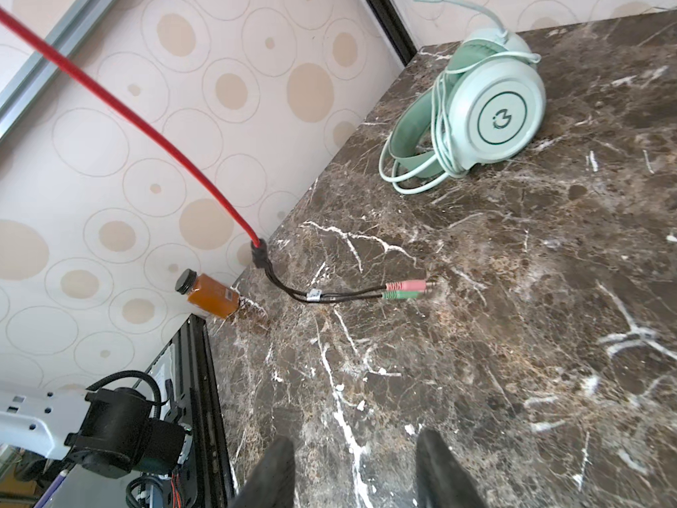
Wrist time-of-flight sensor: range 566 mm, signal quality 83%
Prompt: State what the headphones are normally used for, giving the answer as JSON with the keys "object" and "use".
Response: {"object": "headphones", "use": "listening to audio"}

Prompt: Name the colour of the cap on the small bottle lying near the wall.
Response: Black

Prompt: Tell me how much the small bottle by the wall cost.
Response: Can't tell from the photo.

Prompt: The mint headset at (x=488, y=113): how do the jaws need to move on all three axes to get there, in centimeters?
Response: right 14.4, then up 5.5, then forward 31.5

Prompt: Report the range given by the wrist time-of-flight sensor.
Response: 566 mm

